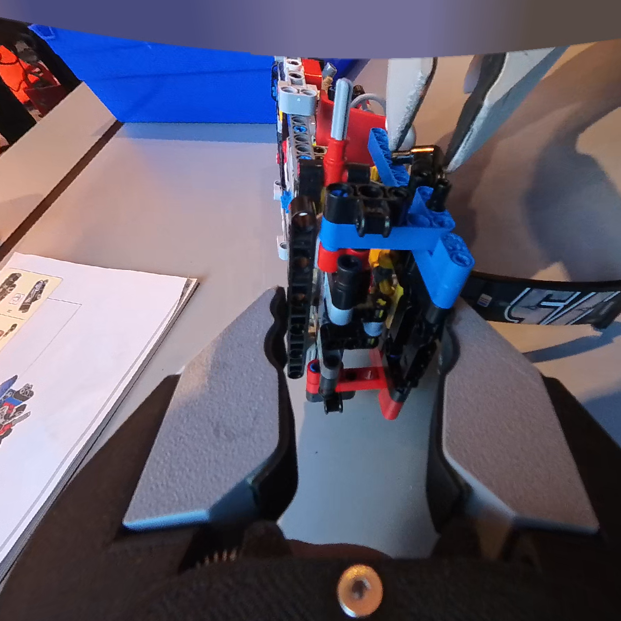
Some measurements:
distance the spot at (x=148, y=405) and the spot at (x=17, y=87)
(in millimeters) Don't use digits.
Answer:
three thousand one hundred eight millimetres
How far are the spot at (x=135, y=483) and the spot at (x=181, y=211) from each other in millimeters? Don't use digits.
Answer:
three hundred five millimetres
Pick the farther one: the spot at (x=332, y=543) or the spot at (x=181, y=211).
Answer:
the spot at (x=181, y=211)
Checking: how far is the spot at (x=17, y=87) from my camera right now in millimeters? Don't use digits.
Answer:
two thousand four hundred fifty-four millimetres
